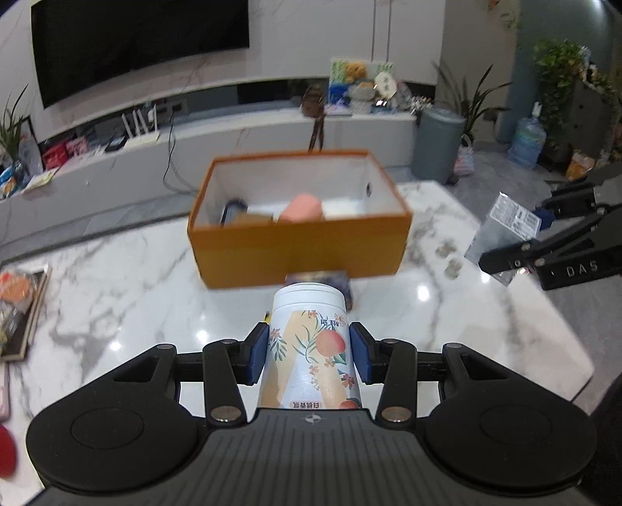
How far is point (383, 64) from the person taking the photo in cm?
134.8

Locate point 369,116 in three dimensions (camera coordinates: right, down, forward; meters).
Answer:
(0.301, -0.760, 1.379)

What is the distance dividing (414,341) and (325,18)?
5.133 feet

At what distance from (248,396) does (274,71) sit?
152.4 centimetres

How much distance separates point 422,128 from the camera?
132.8 centimetres

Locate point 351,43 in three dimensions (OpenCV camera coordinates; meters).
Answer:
(0.215, -1.178, 1.246)

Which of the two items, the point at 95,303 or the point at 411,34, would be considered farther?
the point at 411,34

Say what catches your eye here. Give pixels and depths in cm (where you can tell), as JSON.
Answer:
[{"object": "open orange box", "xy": [299, 249], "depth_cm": 37.2}, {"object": "clear box", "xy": [505, 226]}, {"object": "grey bin", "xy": [437, 144], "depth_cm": 130.5}]

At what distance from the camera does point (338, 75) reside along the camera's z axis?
135.3 cm

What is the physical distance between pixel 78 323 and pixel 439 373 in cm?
50.1

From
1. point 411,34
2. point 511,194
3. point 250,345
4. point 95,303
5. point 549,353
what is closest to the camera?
point 250,345

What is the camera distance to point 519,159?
71.90 inches

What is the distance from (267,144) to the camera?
4.374 ft

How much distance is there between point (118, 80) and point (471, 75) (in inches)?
85.52

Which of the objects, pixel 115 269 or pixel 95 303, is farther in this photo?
pixel 115 269

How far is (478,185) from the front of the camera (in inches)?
59.10

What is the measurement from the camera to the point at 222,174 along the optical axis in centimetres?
49.7

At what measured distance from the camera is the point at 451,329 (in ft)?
1.183
